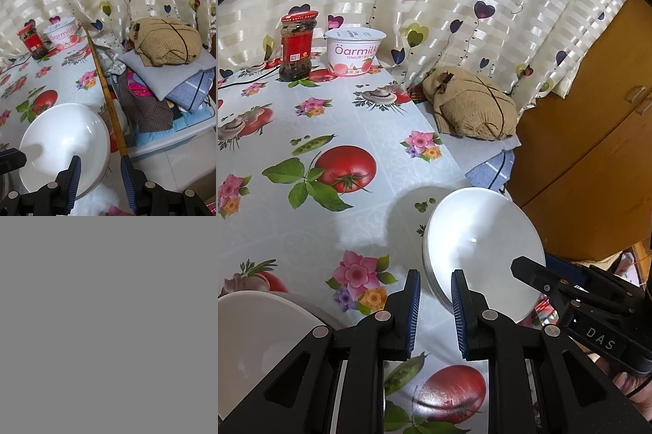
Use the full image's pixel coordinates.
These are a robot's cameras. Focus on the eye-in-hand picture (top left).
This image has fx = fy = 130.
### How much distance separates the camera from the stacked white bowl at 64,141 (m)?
about 0.162 m

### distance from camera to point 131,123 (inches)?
about 20.2 in

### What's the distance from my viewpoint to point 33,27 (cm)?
about 33.7 cm

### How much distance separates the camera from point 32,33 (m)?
about 0.343 m

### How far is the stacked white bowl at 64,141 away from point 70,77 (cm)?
about 17.1 cm

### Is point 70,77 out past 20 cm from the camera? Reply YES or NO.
YES

